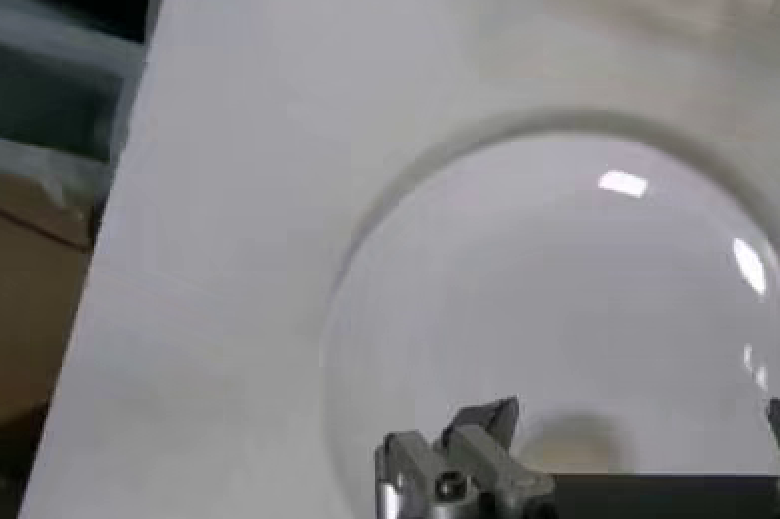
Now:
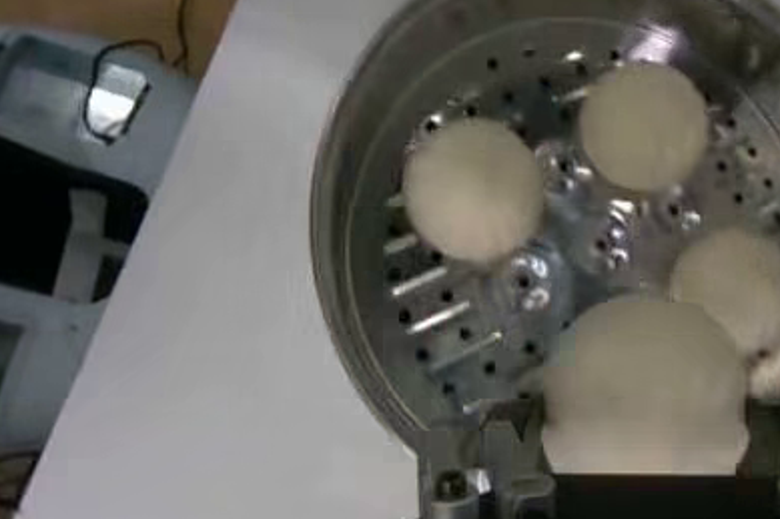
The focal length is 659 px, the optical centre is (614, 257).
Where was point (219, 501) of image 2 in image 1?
[330, 63]
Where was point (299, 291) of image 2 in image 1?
out of view
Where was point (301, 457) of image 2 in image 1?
[410, 20]
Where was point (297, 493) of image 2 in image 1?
[409, 57]
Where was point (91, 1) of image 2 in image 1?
out of view
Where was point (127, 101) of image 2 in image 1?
out of view
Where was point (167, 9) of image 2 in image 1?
out of view
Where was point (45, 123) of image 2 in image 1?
out of view
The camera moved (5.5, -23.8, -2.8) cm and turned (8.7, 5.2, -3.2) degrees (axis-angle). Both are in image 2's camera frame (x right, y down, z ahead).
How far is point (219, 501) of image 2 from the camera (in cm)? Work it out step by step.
Match in image 1: (330, 63)
Lens distortion: small
Corrected for the turn = (330, 63) rotated by (-8.7, -5.2, 3.2) degrees = (276, 145)
Shift in y = 145 − 501 = -356 px
Pixels from centre = 145 − 257 = -112 px
Depth = (focal length × move down − pixels from centre × move ahead) / shift = (659 × (-23.8) − (-112) × (-2.8)) / (-356) = (-15684.2 − 313.6) / (-356) = -15997.8 / (-356) = 44.9 cm
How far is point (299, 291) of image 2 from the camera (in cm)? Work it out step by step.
Match in image 1: out of view, so can't triangulate
Estimated depth ≈ 48.1 cm
